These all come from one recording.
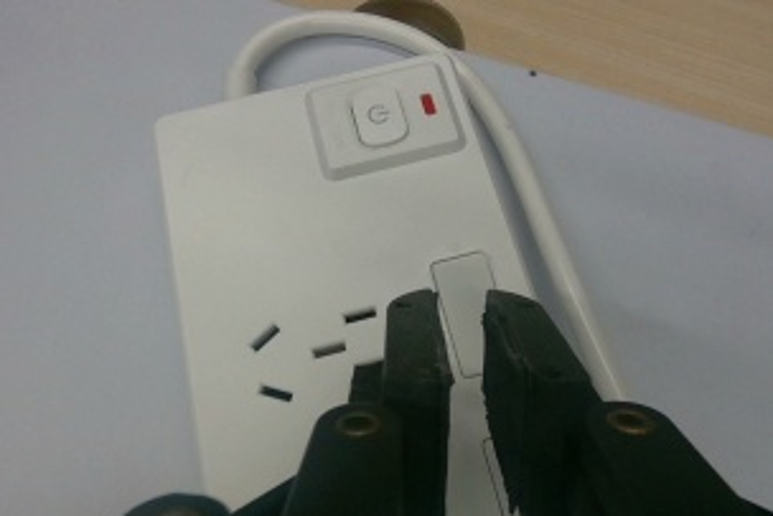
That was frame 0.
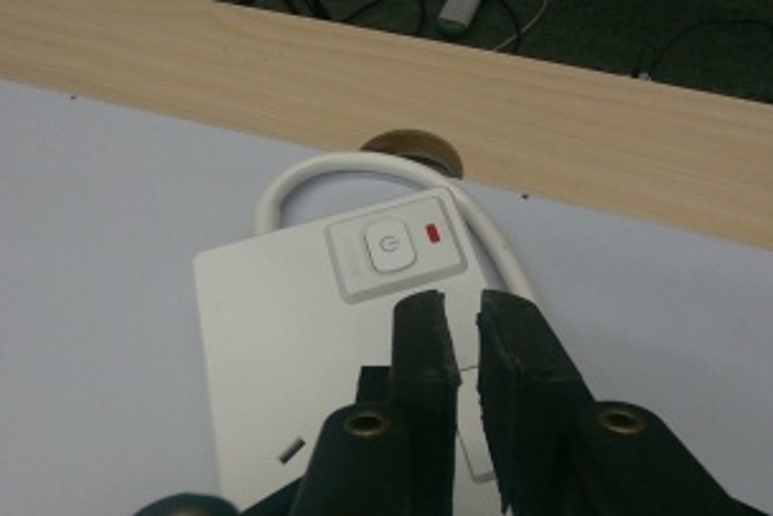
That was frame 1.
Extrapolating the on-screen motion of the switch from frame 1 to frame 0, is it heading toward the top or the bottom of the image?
the top
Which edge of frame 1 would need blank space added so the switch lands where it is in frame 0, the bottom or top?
bottom
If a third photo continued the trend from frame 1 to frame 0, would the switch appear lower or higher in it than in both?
higher
